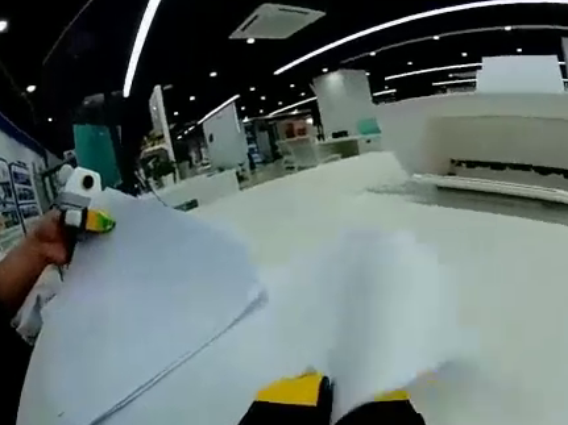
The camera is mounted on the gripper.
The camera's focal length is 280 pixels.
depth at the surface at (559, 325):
87 mm
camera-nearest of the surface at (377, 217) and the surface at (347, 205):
the surface at (377, 217)
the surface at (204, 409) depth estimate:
114 mm
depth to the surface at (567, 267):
124 mm
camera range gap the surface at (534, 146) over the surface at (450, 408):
190 mm
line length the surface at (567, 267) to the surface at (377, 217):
227 mm
